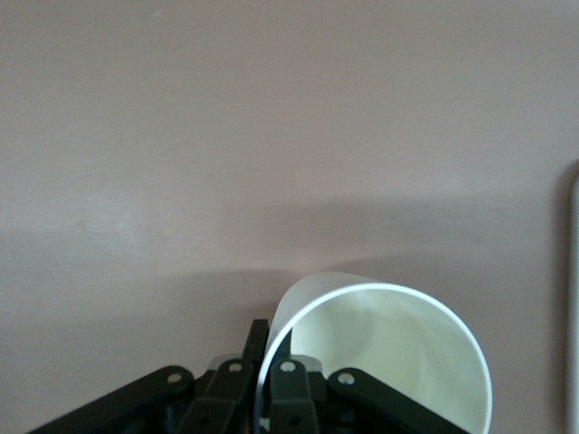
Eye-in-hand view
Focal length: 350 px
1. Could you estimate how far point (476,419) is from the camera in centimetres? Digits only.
12.3
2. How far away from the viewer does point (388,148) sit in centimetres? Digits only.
23.5
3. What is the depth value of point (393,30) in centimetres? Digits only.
23.6
